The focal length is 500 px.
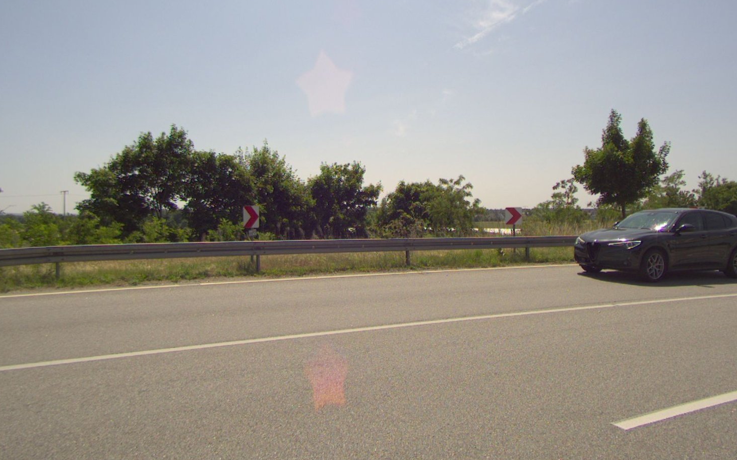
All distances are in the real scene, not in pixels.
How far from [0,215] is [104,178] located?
562 cm

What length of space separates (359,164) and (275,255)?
22.4m

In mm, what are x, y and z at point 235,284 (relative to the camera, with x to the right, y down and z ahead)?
(-2541, 991, 9336)

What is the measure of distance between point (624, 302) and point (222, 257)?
368 inches

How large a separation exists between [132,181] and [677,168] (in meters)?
73.1

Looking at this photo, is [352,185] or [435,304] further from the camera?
[352,185]

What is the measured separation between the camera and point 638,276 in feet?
38.2

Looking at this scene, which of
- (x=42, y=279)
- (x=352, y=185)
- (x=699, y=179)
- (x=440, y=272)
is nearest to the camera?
(x=42, y=279)

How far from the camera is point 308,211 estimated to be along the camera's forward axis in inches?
1233

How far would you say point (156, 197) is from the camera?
2715 cm

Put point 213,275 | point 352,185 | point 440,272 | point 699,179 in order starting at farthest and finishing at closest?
point 699,179
point 352,185
point 440,272
point 213,275

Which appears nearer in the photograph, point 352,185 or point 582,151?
point 582,151

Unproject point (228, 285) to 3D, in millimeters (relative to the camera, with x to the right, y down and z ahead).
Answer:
(-2601, 987, 9074)

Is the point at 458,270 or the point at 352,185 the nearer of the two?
the point at 458,270

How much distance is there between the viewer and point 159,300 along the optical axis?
7466 mm

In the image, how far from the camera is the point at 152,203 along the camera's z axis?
2718 cm

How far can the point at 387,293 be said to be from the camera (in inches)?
348

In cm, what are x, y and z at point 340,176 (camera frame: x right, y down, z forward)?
(-208, -373, 3570)

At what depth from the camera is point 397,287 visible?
9.37m

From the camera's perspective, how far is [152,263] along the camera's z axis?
10.9 metres

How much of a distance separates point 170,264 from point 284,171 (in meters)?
21.1

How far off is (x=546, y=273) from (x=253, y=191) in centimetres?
2018

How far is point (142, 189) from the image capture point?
2740cm
